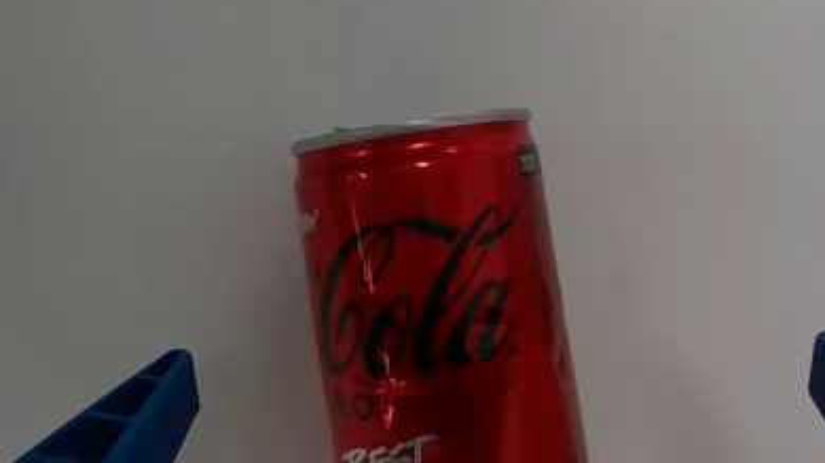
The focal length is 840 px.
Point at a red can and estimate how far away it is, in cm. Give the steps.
Position in the image: (443, 343)
Endpoints: (329, 405), (571, 366)
Size in pixels = √((571 − 329)² + (405 − 366)²) = 245 px
Physical size ≈ 4.9 cm
Depth = focal length × physical size / size in pixels = 840 × 4.9 / 245 = 16.8 cm
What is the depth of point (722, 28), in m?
0.242
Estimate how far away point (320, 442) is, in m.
0.194
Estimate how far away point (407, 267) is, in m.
0.154
